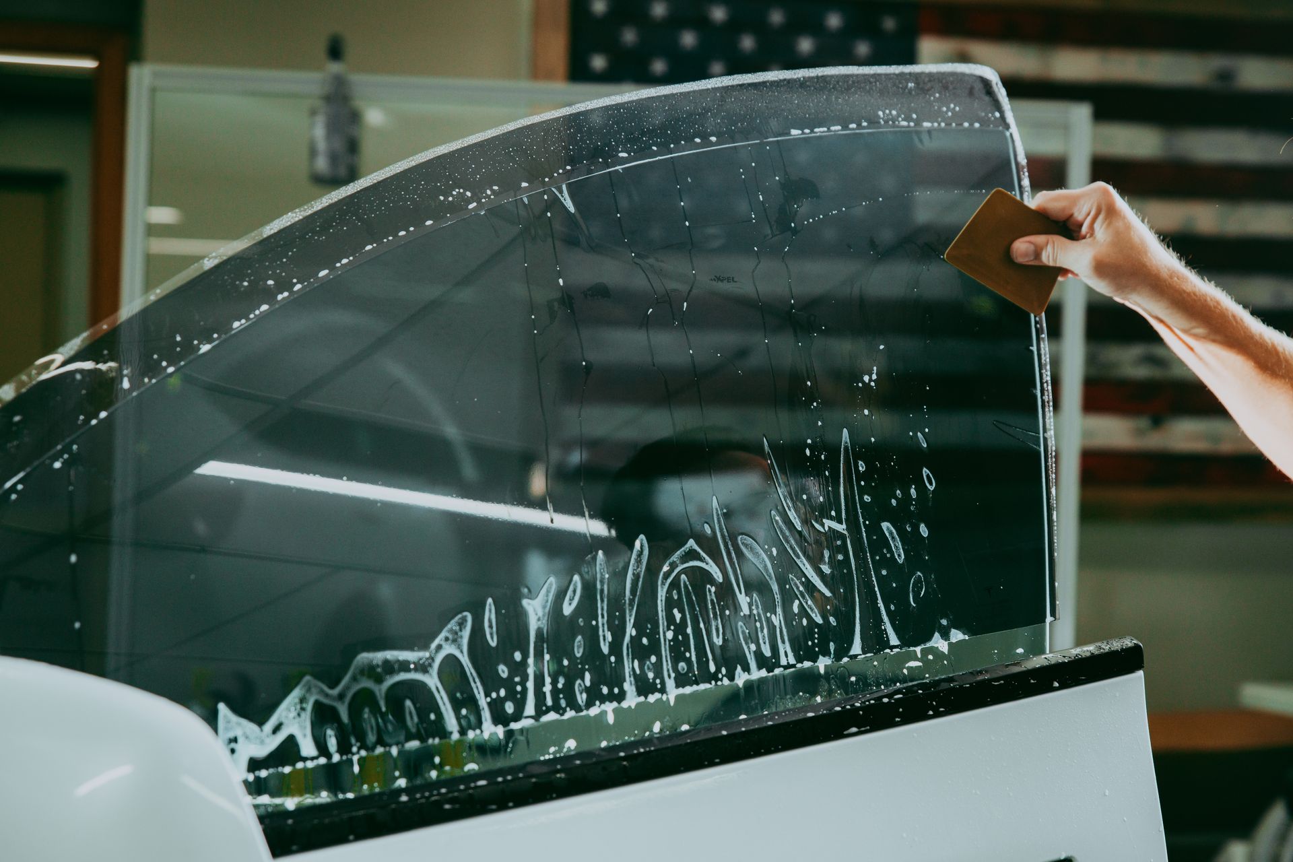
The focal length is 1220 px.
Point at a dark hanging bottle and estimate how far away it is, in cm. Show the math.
Pixel: (335, 124)
Edge pixels: (334, 185), (337, 34)
Apparent span = sqrt((337 - 334)^2 + (185 - 34)^2) = 151 px
Physical span ≈ 30.7 cm
Depth = focal length * physical span / apparent span = 1220 * 30.7 / 151 = 248.0 cm
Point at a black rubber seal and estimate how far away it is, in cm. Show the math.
Pixel: (695, 747)
Edge pixels: (268, 838), (1141, 656)
Apparent span = sqrt((1141 - 268)^2 + (838 - 656)^2) = 892 px
Physical span ≈ 61.6 cm
Depth = focal length * physical span / apparent span = 1220 * 61.6 / 892 = 84.3 cm
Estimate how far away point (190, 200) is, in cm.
255.1
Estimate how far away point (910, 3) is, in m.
3.131
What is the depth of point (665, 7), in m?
2.995
